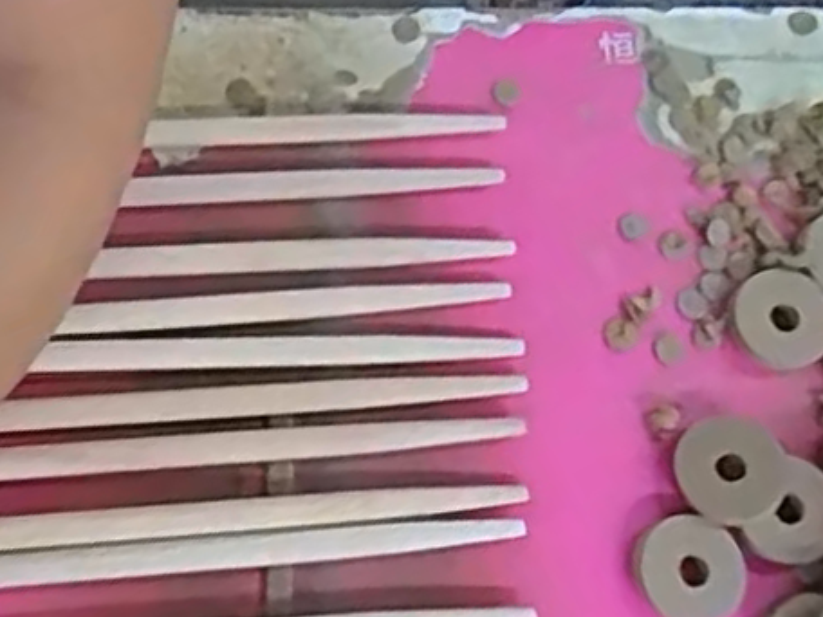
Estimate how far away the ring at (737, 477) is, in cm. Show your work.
Edge pixels: (672, 471), (788, 471)
True span ≈ 4.0 cm
Apparent span = 788 - 672 = 116 px
Focal length ≈ 1100 px
Depth = focal length × true span / apparent span = 1100 × 4.0 / 116 = 37.9 cm
